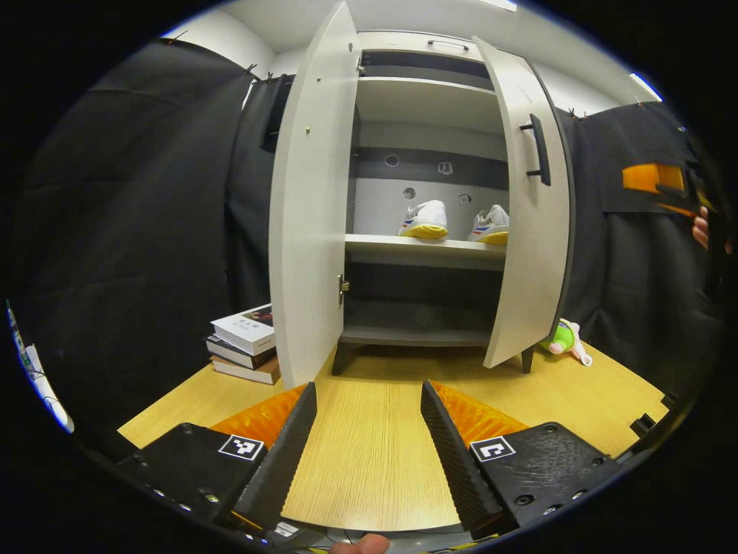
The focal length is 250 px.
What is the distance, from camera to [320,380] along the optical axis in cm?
50.2

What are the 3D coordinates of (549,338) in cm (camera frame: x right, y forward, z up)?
(40.3, 42.6, -15.6)

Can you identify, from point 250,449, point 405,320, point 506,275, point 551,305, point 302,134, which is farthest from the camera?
point 405,320

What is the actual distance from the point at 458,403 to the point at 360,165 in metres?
0.733

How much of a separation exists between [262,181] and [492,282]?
0.905 meters

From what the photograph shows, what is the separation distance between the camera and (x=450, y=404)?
0.112 m

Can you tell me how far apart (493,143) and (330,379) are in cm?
91.1

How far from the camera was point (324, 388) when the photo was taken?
475mm

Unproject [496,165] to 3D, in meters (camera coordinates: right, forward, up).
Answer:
(0.405, 0.635, 0.407)

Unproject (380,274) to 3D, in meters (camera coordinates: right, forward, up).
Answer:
(0.033, 0.737, 0.009)

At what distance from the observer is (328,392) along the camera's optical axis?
1.511 ft

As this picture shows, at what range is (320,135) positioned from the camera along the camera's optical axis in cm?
25.8

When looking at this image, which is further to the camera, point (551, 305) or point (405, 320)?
point (405, 320)

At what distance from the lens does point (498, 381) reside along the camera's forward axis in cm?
47.5

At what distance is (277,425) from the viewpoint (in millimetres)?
92

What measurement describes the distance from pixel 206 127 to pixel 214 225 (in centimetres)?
45.7

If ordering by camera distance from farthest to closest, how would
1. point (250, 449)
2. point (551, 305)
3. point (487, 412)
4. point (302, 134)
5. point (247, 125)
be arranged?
point (247, 125), point (551, 305), point (302, 134), point (487, 412), point (250, 449)

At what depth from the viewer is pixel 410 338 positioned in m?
0.471

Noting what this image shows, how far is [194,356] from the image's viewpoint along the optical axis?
682 millimetres

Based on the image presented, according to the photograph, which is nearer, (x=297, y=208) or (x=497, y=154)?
(x=297, y=208)

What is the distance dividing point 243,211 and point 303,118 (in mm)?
734

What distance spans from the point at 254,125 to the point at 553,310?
1.244 metres
